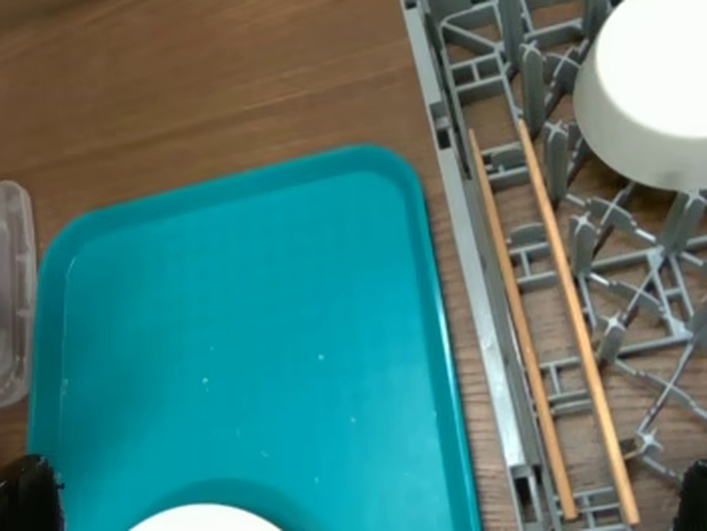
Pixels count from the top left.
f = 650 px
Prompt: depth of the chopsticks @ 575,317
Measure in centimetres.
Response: ~36.5 cm

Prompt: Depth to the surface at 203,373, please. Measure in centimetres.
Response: ~45.2 cm

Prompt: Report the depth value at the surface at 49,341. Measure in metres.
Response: ~0.492 m

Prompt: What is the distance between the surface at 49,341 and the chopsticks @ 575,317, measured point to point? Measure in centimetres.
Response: ~37.7 cm

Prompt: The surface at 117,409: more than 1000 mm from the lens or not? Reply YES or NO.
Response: NO

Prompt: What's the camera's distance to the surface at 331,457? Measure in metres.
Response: ~0.407 m

